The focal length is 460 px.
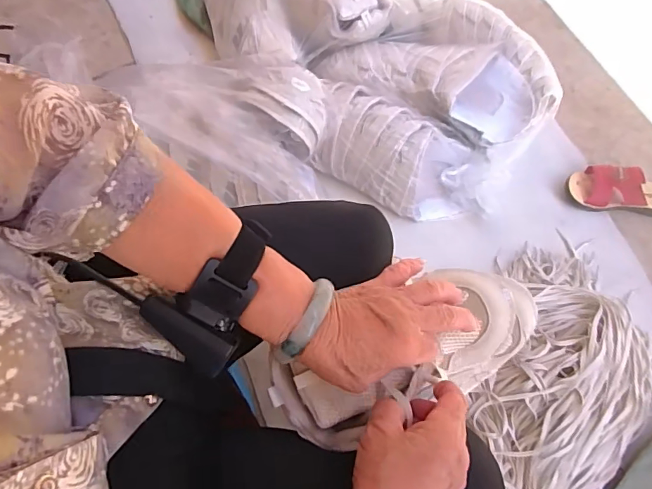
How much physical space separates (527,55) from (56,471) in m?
0.962

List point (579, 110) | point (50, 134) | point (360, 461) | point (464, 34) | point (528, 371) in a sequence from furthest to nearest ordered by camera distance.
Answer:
1. point (579, 110)
2. point (464, 34)
3. point (528, 371)
4. point (360, 461)
5. point (50, 134)

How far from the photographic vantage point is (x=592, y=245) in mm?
926

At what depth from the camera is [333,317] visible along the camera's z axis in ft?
1.013

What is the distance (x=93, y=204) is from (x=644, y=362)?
0.875 m

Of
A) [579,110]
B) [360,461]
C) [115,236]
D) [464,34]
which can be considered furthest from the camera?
[579,110]

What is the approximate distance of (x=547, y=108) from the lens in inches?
33.91

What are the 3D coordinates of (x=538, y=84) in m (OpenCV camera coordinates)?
(0.388, -0.292, 0.847)

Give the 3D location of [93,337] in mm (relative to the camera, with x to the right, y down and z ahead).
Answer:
(-156, 63, 302)

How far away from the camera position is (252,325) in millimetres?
300

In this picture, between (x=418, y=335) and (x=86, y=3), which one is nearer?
(x=418, y=335)

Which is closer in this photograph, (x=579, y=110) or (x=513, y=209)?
(x=513, y=209)

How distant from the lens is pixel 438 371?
37.7cm

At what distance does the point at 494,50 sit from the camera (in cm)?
88.0

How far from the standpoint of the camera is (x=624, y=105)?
3.502 feet

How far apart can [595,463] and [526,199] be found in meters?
0.486

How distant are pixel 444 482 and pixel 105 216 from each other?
26.3 centimetres

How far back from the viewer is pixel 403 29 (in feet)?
3.091

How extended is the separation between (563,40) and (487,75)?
0.394 meters

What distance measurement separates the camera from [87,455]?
213 millimetres

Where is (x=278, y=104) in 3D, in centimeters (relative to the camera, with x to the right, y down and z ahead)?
(-7.7, -22.6, 74.3)

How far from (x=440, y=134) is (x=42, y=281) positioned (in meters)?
0.718

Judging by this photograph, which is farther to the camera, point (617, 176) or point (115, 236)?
point (617, 176)
